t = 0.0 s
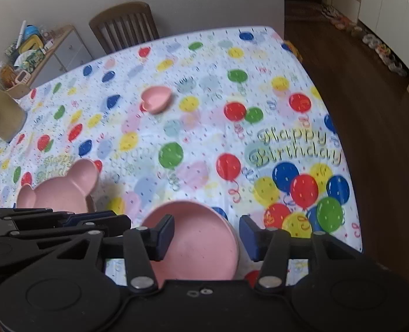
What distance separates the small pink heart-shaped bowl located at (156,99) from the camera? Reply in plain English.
The depth of the small pink heart-shaped bowl located at (156,99) is 44.3 cm.
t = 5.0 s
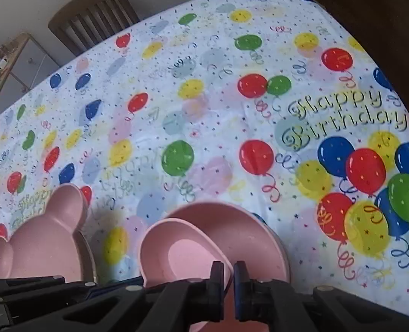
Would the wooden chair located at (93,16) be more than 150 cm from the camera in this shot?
Nope.
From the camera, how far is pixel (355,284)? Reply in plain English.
From the lens, pixel (355,284) is about 21.4 cm away.
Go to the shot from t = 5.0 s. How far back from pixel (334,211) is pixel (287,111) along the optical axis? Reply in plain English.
Taking pixel (334,211) as the reference, pixel (287,111) is farther away by 7.8 cm.
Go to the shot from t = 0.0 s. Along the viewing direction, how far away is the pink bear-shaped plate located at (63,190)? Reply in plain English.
The distance between the lens and the pink bear-shaped plate located at (63,190) is 33.1 cm.
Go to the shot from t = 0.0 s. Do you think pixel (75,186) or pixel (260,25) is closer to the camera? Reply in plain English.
Looking at pixel (75,186) and pixel (260,25), the camera sits closer to pixel (75,186).
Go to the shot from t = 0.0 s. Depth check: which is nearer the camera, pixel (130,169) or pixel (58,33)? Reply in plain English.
Looking at pixel (130,169) and pixel (58,33), the camera sits closer to pixel (130,169).
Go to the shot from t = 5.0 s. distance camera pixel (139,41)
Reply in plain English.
The scene depth at pixel (139,41) is 55.6 cm.
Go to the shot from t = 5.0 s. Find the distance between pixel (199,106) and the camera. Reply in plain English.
The scene depth at pixel (199,106) is 38.7 cm.
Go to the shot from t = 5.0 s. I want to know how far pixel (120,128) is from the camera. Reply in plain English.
The photo places pixel (120,128) at a depth of 43.0 cm.
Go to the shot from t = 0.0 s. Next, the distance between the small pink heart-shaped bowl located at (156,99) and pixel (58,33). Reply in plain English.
The distance separating the small pink heart-shaped bowl located at (156,99) and pixel (58,33) is roughly 117.2 cm.
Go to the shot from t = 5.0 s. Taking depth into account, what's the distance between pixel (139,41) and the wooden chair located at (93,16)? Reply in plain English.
The actual distance between pixel (139,41) and the wooden chair located at (93,16) is close to 79.6 cm.
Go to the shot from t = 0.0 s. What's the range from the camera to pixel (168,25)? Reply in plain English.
The scene depth at pixel (168,25) is 109.9 cm.
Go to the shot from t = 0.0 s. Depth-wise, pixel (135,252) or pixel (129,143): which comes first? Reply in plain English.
Of pixel (135,252) and pixel (129,143), the lower depth value goes to pixel (135,252).
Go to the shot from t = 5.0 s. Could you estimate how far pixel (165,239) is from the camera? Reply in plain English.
Pixel (165,239) sits 18.2 cm from the camera.
